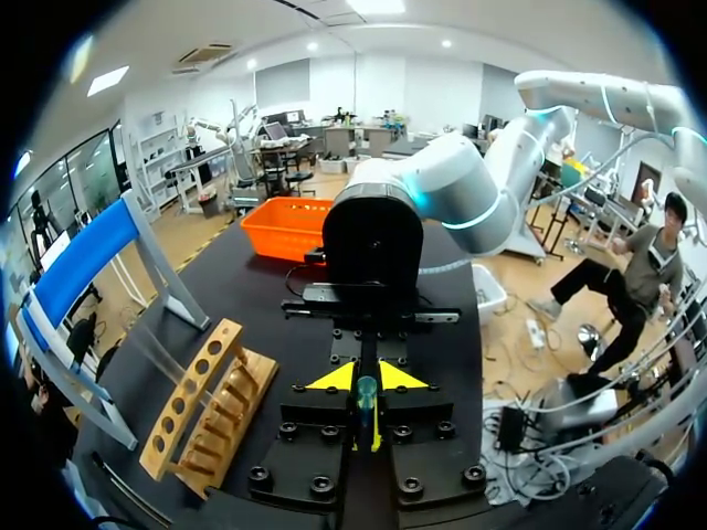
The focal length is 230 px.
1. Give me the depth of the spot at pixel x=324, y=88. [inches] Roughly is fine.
It's 154 inches away.
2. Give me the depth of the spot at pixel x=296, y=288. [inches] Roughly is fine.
It's 17 inches away.
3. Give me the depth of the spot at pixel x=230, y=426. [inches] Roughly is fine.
It's 9 inches away.
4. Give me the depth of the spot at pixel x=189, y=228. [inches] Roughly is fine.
It's 90 inches away.
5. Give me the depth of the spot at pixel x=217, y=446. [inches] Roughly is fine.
It's 7 inches away.
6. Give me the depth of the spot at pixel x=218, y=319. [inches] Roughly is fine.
It's 15 inches away.
